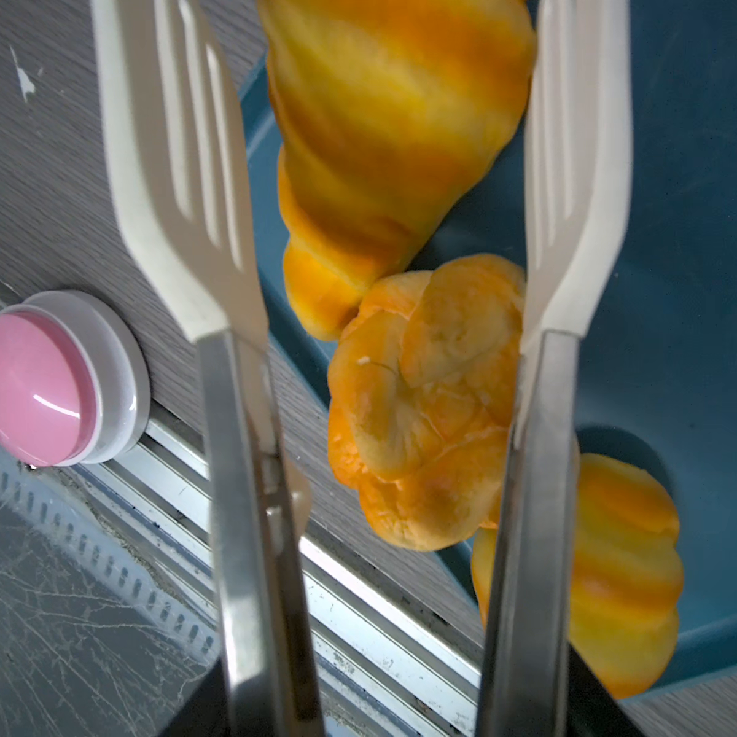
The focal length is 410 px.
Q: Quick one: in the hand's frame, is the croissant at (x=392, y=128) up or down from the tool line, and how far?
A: up 9.2 centimeters
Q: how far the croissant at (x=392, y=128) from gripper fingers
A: 11.0 centimeters
